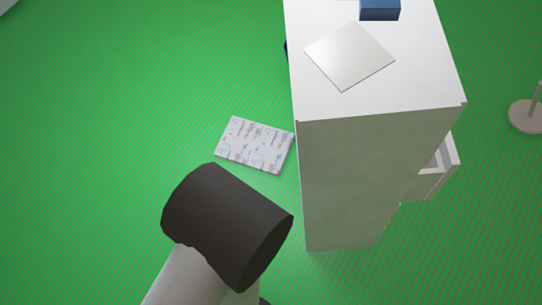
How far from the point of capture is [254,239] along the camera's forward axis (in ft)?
1.161

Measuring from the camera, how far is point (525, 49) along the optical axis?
119.4 centimetres

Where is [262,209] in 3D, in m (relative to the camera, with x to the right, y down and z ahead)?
(-0.009, 0.056, 0.374)

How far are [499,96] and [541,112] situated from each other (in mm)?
115

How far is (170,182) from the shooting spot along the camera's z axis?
1115mm

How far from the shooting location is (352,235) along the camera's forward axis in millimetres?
846

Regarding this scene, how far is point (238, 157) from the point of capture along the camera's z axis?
1111 millimetres

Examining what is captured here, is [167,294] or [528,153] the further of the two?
[528,153]

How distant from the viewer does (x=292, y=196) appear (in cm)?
105.7

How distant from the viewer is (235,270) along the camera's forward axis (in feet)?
1.166

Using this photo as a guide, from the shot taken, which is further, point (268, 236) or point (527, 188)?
point (527, 188)

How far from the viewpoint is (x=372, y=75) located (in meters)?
0.406

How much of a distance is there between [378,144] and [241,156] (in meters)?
0.699

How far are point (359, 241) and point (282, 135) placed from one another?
386mm

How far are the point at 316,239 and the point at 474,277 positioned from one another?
1.337 feet

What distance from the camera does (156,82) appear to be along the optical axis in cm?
128.4

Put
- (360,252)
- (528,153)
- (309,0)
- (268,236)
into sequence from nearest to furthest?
(268,236), (309,0), (360,252), (528,153)

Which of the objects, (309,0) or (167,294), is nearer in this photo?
(167,294)

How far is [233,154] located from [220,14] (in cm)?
58.8

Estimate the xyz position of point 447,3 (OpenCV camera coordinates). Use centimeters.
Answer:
(60.8, -51.2, 130.7)

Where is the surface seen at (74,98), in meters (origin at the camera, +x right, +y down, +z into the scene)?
(-0.668, -0.184, 1.290)

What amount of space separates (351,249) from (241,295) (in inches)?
21.20

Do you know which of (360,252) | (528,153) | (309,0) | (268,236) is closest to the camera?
(268,236)
